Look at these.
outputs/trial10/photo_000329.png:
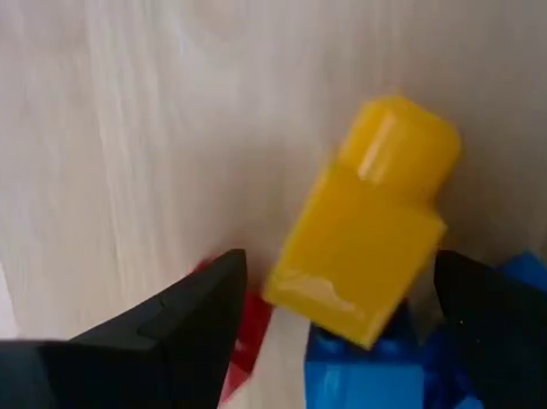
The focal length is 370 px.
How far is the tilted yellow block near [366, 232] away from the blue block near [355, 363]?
Around 0.035 m, point to point.
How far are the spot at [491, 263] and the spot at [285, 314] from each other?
approx 0.071 m
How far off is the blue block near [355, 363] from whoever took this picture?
About 0.091 m.
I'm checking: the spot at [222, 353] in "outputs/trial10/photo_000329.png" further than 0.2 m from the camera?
no
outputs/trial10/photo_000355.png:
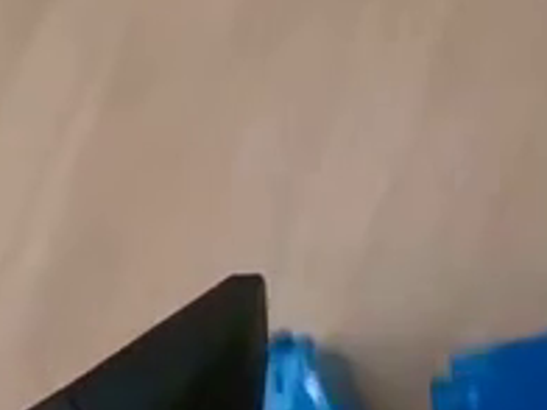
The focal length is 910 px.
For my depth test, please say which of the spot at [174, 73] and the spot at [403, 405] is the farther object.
I'd go with the spot at [174, 73].
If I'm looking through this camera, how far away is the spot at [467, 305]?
Close to 0.183 m.
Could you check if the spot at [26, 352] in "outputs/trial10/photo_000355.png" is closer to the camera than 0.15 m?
no
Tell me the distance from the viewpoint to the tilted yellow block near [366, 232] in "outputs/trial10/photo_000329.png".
About 0.084 m from the camera.
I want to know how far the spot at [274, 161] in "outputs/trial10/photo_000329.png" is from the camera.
Close to 0.116 m.
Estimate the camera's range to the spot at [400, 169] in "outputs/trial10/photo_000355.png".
About 0.192 m.
